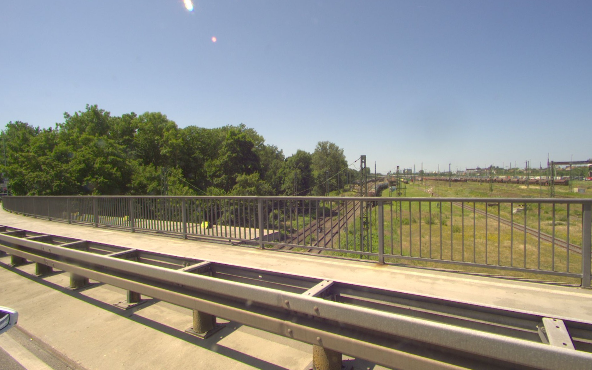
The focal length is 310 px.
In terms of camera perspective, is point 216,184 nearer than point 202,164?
Yes

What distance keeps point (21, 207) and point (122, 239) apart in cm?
1359

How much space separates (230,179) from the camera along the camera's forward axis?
220 ft

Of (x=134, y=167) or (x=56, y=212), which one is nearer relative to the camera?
(x=56, y=212)

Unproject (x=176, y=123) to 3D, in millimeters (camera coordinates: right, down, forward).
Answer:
(-25796, -12727, 67937)

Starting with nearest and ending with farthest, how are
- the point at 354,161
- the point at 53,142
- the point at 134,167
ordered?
1. the point at 354,161
2. the point at 53,142
3. the point at 134,167

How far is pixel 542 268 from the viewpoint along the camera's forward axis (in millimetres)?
31337

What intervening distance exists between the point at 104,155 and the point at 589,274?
61.9 meters

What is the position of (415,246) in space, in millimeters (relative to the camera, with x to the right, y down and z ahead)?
(16296, 8090, 42622)

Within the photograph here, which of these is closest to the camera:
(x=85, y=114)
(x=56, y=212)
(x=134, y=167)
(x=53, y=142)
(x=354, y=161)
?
(x=56, y=212)

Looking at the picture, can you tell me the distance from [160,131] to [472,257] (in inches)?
2292

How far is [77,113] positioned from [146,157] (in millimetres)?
14376

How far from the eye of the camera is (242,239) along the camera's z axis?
6.29 meters

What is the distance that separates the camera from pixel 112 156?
51.1 meters

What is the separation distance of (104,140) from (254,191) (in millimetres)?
24644

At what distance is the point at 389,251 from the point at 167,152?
4569 centimetres

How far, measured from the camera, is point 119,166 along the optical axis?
49.1m

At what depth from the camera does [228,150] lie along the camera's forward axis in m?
68.3

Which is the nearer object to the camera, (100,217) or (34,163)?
(100,217)

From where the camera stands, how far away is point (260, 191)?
53.0 metres

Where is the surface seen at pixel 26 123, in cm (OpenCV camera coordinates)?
(-4759, -1051, 5556)

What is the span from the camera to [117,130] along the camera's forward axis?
63.3 metres

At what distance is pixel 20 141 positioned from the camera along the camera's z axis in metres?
43.1
